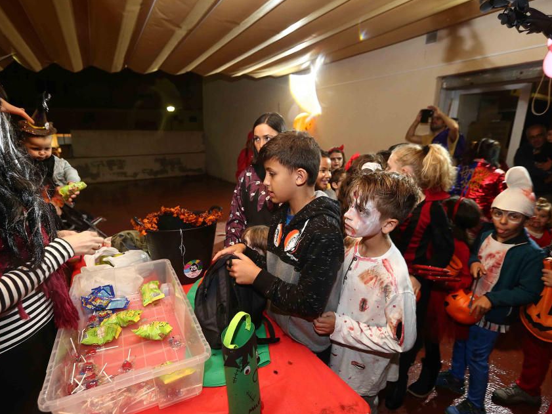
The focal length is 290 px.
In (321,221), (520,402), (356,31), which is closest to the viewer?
(321,221)

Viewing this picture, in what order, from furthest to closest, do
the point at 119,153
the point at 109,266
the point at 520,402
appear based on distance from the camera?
the point at 119,153 → the point at 520,402 → the point at 109,266

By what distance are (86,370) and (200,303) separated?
0.43 metres

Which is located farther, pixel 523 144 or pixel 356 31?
pixel 356 31

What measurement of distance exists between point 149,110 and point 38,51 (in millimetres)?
6401

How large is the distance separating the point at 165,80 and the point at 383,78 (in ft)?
31.8

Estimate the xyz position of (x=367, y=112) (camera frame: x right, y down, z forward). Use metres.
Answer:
(1.49, -1.55, 4.89)

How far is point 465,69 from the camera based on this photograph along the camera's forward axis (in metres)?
3.59

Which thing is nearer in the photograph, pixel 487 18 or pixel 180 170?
pixel 487 18

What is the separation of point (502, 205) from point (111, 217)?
630 centimetres

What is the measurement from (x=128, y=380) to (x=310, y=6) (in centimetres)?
385

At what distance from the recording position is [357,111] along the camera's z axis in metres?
5.08

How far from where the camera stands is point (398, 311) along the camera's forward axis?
4.03 feet

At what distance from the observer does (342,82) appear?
5349 mm

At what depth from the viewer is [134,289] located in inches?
60.4

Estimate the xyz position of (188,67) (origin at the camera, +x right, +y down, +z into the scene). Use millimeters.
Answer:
(-1983, -3138, 6524)

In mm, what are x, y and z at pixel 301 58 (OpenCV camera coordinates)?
(469, -2806, 5578)

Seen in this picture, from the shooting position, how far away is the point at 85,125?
10.6 m

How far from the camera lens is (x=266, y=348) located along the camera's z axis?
3.95ft

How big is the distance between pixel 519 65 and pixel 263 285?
3.73 meters

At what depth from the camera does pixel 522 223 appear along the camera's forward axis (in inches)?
69.0

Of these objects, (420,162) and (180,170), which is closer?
(420,162)

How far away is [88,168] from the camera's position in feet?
34.0
